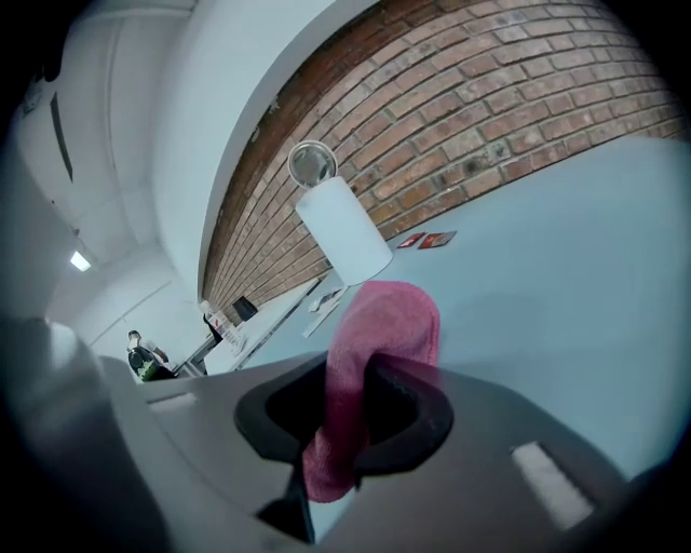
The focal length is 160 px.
Depth of pixel [369, 161] from the viewer, in meters? Roughly is fine. Number only.
Answer:
0.44
How far from the camera would you say the folded pink cloth near [387, 318] is, in meters? Roughly is fine. Number only.
Answer:
0.09
In terms of distance to the camera, which is greater: pixel [475, 204] or pixel [407, 371]?
Answer:
pixel [475, 204]
Depth ordering question: pixel [349, 317] in front of pixel [309, 321] relative to the camera? (Y/N)
Answer:
Y
Q: distance between the folded pink cloth near [387, 318] and pixel [328, 283], in meters? Roughly is fine. Number only.
Answer:
0.43
Give me the direct distance from pixel [369, 161] to pixel [475, 204]. In meters, please. Roughly is fine. Number only.
Answer:
0.32
Camera distance of pixel [328, 283], in meters? Roughly is fine. Number only.
Answer:
0.51
